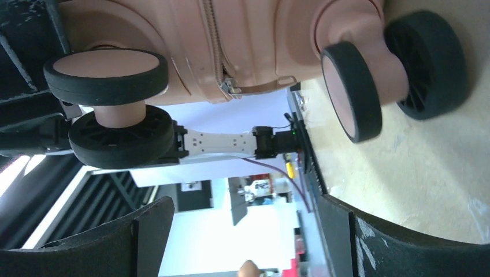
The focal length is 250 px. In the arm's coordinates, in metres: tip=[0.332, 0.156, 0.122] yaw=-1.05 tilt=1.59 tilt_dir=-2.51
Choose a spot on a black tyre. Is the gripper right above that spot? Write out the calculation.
Black tyre: at (109, 76)
Spot straight below the gripper: (445, 173)
Offset right in the image ≈ -0.074 m
Offset up in the image ≈ -0.018 m (as if seen from straight overhead; perspective puts the point's pixel above the landing spot)
Image right, in the arm's axes = (cos(yaw), sin(yaw)) = (cos(-1.05), sin(-1.05)) = (0.498, -0.867)
Image up, in the arm's axes = (-sin(yaw), cos(yaw)) = (0.867, 0.498)
Move = offset right × image right + offset up × image up = -0.074 × (0.498, -0.867) + (-0.018) × (0.867, 0.498) = (-0.052, 0.055) m
Target = tip + move = (0.332, 0.156) + (-0.052, 0.055) = (0.280, 0.211) m
Length of the move = √((-0.052)² + 0.055²) = 0.076 m
Lined up (within 0.02 m)? 0.076 ≥ 0.02, so no
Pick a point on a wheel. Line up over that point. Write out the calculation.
Wheel: at (422, 41)
Spot straight below the gripper: (445, 173)
Offset right in the image ≈ -0.066 m
Offset up in the image ≈ -0.028 m (as if seen from straight overhead; perspective puts the point's pixel above the landing spot)
Image right, in the arm's axes = (cos(yaw), sin(yaw)) = (cos(-1.05), sin(-1.05)) = (0.498, -0.867)
Image up, in the arm's axes = (-sin(yaw), cos(yaw)) = (0.867, 0.498)
Move = offset right × image right + offset up × image up = -0.066 × (0.498, -0.867) + (-0.028) × (0.867, 0.498) = (-0.057, 0.043) m
Target = tip + move = (0.332, 0.156) + (-0.057, 0.043) = (0.275, 0.199) m
Length of the move = √((-0.057)² + 0.043²) = 0.071 m
Lined up before the move (within 0.02 m)? 0.071 ≥ 0.02, so no
